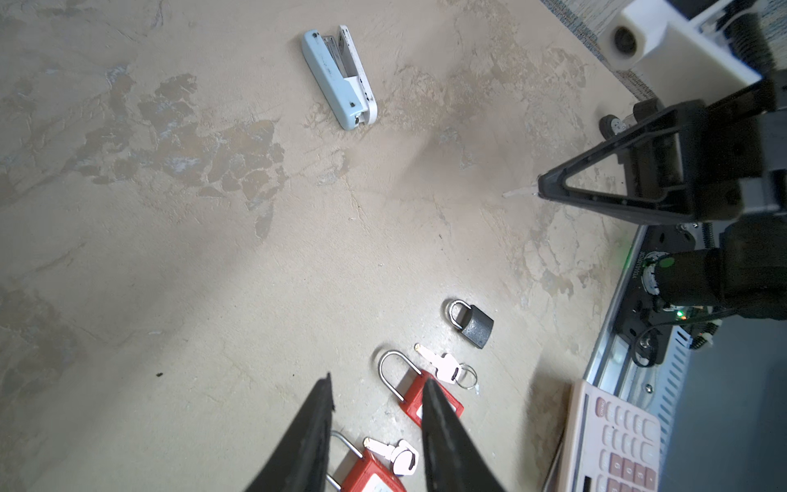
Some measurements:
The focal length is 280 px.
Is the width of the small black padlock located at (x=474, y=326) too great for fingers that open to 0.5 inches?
yes
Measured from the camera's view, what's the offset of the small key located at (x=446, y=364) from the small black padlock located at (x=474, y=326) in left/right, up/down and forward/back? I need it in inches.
left by 1.1 inches, then down by 1.3 inches, then back by 0.2 inches
